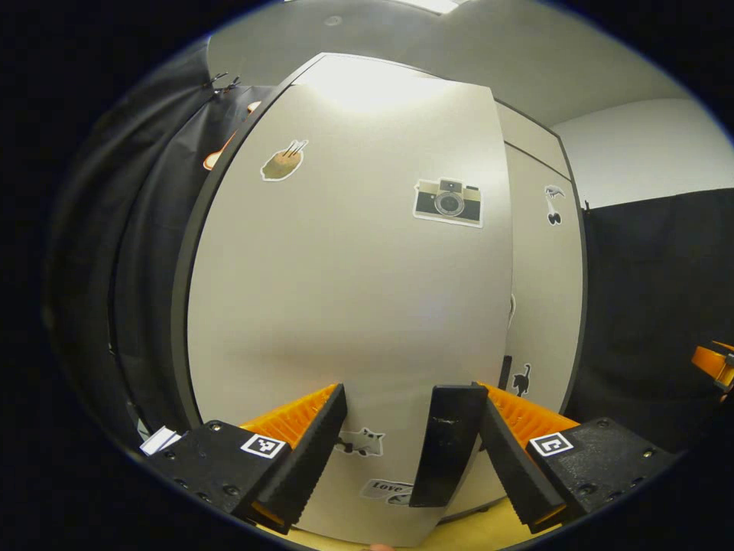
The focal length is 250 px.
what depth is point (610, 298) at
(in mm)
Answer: 670
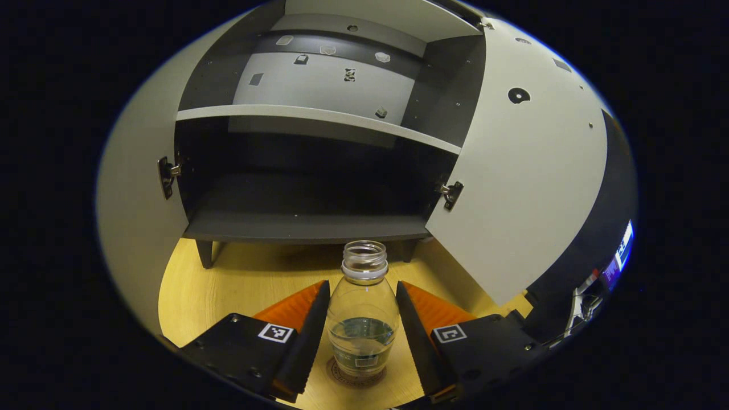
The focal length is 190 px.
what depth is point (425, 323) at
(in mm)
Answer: 82
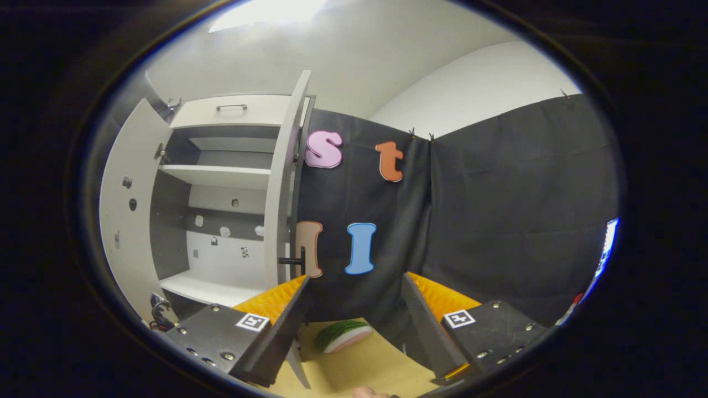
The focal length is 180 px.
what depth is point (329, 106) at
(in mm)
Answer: 1840
